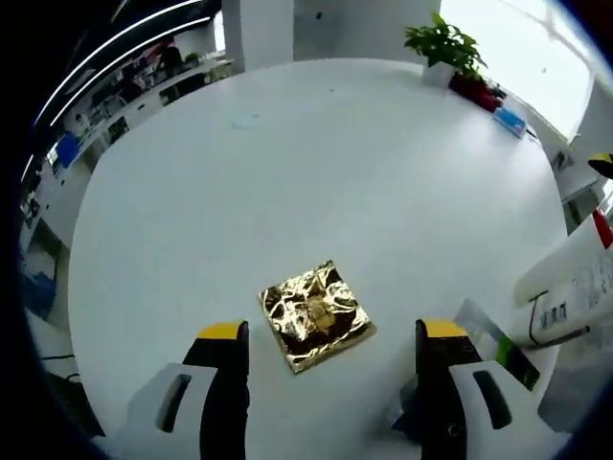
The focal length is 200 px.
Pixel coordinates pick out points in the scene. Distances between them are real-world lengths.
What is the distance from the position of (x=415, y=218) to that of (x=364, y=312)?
0.102 m

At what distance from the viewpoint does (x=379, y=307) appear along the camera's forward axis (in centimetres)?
13.6

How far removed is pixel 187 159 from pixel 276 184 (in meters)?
0.170

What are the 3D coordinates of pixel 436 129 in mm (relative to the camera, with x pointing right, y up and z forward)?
(206, 196, 298)

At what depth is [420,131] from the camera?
284 mm

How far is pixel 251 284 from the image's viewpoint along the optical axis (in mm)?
143

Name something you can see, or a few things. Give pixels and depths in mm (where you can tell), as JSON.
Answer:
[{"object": "white round table", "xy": [316, 163], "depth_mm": 219}, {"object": "white tube", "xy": [566, 287]}, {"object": "crumpled gold foil packet", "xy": [314, 316], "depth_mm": 131}]

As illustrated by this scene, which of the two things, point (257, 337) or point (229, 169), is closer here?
point (257, 337)

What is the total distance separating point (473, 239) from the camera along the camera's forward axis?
0.554 feet

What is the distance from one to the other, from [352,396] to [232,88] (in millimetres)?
710

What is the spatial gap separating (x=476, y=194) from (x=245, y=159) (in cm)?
29.9

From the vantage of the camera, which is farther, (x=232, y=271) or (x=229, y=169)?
(x=229, y=169)

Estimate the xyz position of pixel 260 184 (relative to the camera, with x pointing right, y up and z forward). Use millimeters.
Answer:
(-68, 53, 200)

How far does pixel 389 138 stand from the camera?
26.0 centimetres

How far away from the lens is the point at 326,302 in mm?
137

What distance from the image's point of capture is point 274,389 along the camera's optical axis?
0.336 feet

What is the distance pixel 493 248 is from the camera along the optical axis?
163mm

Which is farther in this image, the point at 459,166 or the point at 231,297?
the point at 459,166
